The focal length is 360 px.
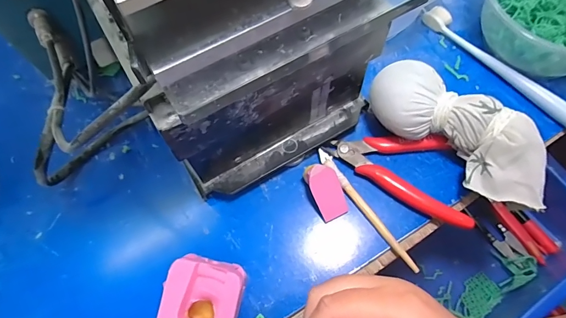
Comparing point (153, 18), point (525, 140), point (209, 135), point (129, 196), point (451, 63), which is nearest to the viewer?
point (153, 18)

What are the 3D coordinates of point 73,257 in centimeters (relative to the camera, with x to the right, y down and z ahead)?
(-15.9, 7.5, 27.1)

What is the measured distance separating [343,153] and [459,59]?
0.152 metres

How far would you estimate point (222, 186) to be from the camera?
0.274 metres

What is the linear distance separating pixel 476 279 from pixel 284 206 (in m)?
0.252

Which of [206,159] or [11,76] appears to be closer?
[206,159]

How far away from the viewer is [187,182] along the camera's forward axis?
29.4 cm

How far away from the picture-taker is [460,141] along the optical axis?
0.872ft

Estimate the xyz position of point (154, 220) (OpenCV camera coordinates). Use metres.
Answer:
(-0.102, 0.049, 0.283)

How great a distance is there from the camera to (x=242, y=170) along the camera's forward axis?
279 mm

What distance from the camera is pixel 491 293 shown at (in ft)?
1.254

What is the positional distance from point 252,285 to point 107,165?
16.0 cm

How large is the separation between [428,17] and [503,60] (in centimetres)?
7.9

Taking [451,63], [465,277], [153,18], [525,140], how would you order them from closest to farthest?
1. [153,18]
2. [525,140]
3. [451,63]
4. [465,277]

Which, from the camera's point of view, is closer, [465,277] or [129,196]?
[129,196]

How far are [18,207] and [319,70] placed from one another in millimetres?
265

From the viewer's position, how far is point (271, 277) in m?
0.259

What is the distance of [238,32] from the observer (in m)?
0.166

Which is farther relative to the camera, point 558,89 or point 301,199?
point 558,89

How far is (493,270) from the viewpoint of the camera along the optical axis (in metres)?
0.391

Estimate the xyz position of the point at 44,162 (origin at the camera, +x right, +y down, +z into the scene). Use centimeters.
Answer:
(-16.5, 0.2, 24.6)

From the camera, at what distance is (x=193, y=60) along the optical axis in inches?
6.38

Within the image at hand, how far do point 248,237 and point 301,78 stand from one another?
127 mm
